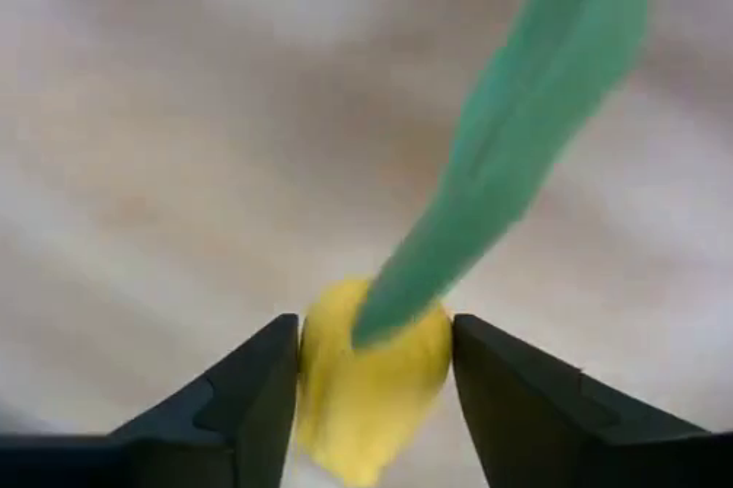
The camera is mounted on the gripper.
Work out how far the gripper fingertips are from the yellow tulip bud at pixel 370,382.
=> 1.3 cm
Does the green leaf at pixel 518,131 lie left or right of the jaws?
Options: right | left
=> right
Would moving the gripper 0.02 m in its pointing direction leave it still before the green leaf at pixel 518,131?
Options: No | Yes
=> Yes
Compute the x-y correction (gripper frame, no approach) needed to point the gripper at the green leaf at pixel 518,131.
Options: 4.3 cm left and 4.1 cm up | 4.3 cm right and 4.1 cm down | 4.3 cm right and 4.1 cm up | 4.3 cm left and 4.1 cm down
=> 4.3 cm right and 4.1 cm up
